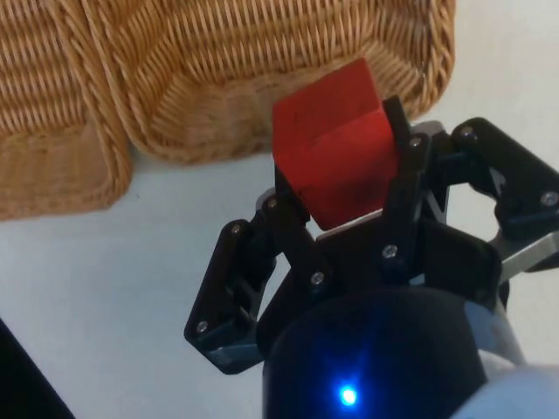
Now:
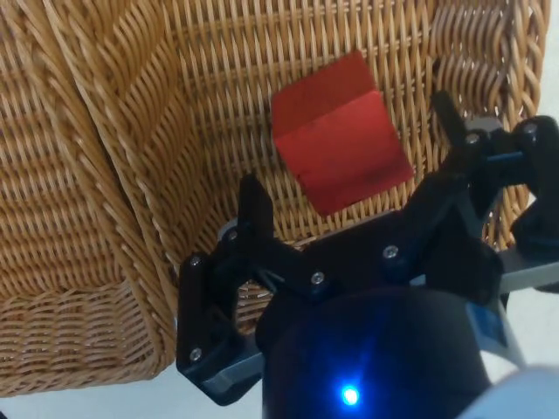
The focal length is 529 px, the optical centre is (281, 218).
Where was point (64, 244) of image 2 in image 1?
[29, 79]
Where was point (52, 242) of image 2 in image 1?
[18, 76]
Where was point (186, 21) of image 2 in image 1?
out of view
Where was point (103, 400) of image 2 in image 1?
[75, 273]
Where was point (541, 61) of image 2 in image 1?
out of view
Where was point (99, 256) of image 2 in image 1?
[62, 93]
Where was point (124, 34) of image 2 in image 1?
out of view
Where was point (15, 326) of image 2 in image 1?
out of view
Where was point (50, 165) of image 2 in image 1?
out of view
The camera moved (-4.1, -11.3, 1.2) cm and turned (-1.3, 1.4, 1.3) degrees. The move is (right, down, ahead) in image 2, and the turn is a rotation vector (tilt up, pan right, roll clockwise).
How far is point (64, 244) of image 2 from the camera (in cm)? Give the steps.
Match in image 1: (29, 79)
Lens distortion: small
With the camera's turn undone = (29, 79) rotated by (1.3, -1.4, -1.3) degrees = (8, 70)
Shift in y = 70 - 244 = -174 px
Pixels from centre = 70 - 218 = -148 px
Depth = (focal length × move down - pixels from centre × move ahead) / shift = (529 × (-11.3) - (-148) × 1.2) / (-174) = (-5977.7 - (-177.6)) / (-174) = -5800.1 / (-174) = 33.3 cm
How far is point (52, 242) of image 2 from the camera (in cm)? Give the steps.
Match in image 1: (18, 76)
Lens distortion: small
With the camera's turn undone = (18, 76) rotated by (1.3, -1.4, -1.3) degrees = (-3, 67)
Shift in y = 67 - 242 = -175 px
Pixels from centre = 67 - 218 = -151 px
Depth = (focal length × move down - pixels from centre × move ahead) / shift = (529 × (-11.3) - (-151) × 1.2) / (-175) = (-5977.7 - (-181.2)) / (-175) = -5796.5 / (-175) = 33.1 cm
